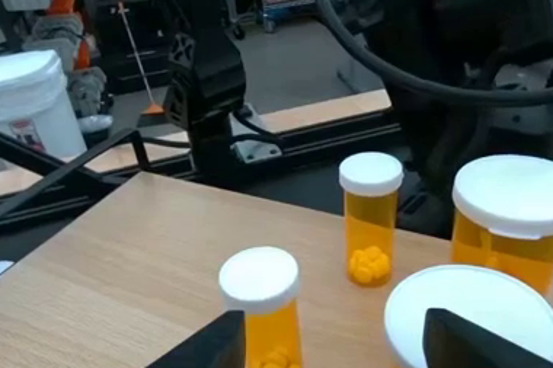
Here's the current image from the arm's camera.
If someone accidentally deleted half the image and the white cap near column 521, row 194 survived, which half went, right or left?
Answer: left
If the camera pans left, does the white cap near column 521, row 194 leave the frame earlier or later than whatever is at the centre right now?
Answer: earlier
